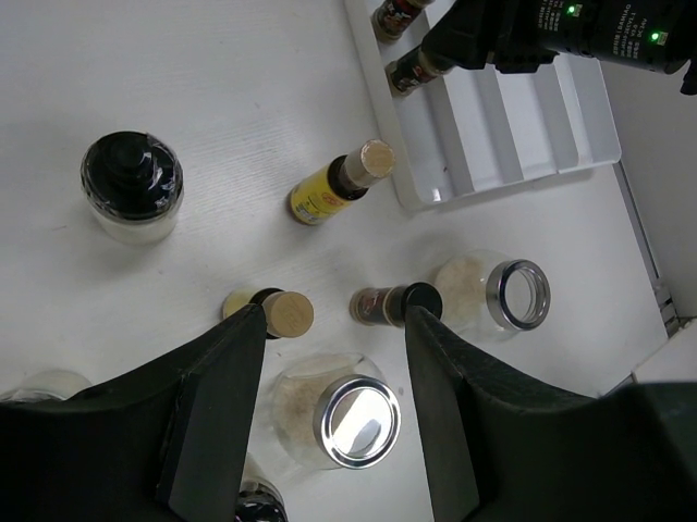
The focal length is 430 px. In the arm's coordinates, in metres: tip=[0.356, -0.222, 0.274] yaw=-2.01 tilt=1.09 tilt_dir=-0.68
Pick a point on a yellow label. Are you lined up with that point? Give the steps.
Yellow label: pixel (316, 201)
Going straight down, the gripper lands at: (225, 323)
Error right in the picture ~ 0.061 m
Error up in the picture ~ 0.101 m
Picture right, in the arm's axes = (cos(yaw), sin(yaw)) = (cos(-2.01), sin(-2.01)) = (-0.425, -0.905)
Picture up, in the arm's axes = (-sin(yaw), cos(yaw)) = (0.905, -0.425)
Move = error right * picture right + error up * picture up = 0.061 * (-0.425, -0.905) + 0.101 * (0.905, -0.425) = (0.065, -0.098) m
Target = tip + move = (0.356, -0.222) + (0.065, -0.098) = (0.421, -0.320) m
Length of the move = sqrt(0.065**2 + (-0.098)**2) = 0.118 m
Lined up (within 0.02 m)? 0.118 >= 0.02, so no
